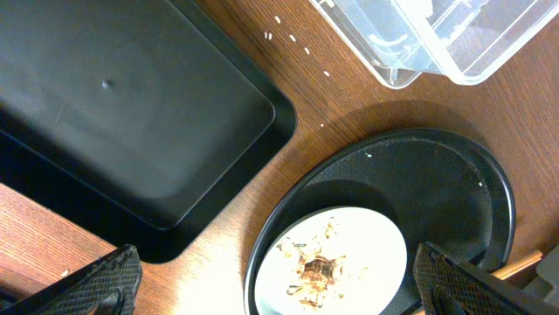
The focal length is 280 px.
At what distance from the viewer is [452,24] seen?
0.926 feet

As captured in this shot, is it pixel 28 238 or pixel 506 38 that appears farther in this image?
pixel 28 238

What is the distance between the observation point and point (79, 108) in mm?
232

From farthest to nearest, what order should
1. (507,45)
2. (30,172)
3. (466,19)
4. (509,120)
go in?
(509,120), (466,19), (30,172), (507,45)

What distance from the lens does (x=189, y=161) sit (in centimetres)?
26.6

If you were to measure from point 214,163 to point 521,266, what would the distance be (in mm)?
462

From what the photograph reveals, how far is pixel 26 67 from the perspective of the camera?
21.5 cm

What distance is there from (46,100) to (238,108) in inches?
6.01

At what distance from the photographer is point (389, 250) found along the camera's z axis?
34.4 cm

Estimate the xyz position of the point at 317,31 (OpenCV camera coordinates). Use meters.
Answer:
(0.034, -0.117, 0.260)

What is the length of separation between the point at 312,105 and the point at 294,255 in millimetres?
161

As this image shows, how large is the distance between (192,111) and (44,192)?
5.14 inches

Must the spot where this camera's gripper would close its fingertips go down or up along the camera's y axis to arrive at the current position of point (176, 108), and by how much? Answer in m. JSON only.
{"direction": "up", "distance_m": 0.077}

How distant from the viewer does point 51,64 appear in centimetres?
21.8

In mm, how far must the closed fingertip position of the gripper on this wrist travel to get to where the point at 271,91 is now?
179

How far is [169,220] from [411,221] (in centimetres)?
28.4

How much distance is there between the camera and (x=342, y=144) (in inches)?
11.84

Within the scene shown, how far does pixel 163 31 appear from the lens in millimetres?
229

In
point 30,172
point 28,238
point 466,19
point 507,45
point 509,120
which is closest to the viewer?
point 507,45

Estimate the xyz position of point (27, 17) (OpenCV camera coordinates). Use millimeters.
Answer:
(-185, -103, 207)

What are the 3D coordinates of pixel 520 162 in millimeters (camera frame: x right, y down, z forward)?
(316, 5, 370)

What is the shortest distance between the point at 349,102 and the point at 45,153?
0.278 metres

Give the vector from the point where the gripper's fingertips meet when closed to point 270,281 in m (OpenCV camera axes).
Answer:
(-0.010, 0.103, 0.220)

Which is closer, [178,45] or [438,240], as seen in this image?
[178,45]

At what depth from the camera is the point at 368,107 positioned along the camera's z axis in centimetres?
29.5

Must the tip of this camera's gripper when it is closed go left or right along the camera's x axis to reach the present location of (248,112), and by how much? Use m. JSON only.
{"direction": "left", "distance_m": 0.028}

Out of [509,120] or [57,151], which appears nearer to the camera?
[57,151]
